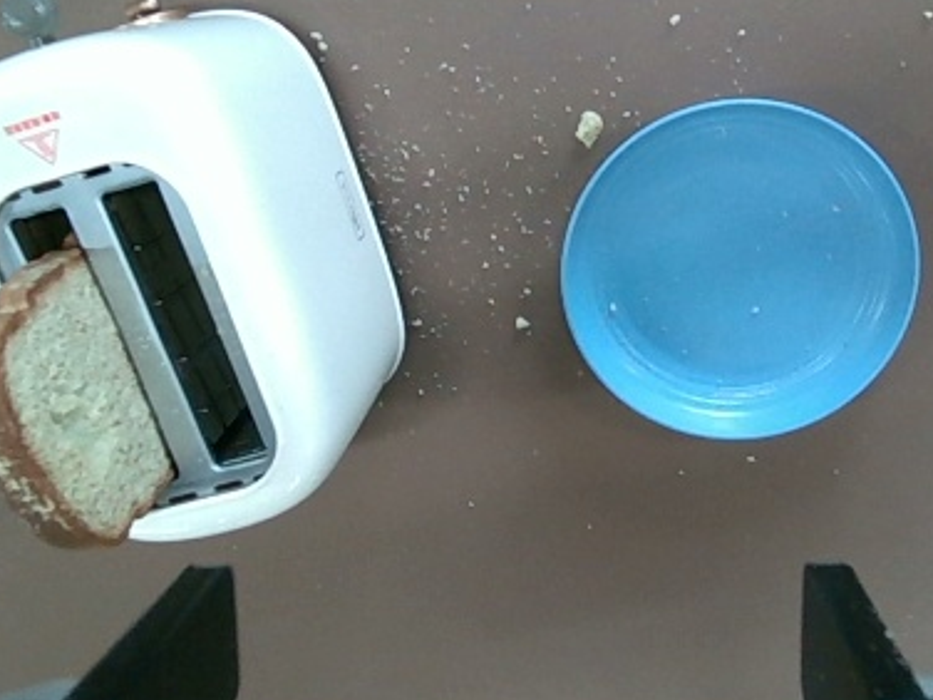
The blue plate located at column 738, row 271 closer than 20 centimetres to the fingertips?
no
What lateral offset do the fingertips have to make up to be aligned with the bread slice located at column 65, row 433? A rough figure will do. Don't use digits.
eighteen centimetres left
Which direction and how far sideways to align the fingertips with the toaster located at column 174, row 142? A rough figure will do. Don't use digits.
fifteen centimetres left
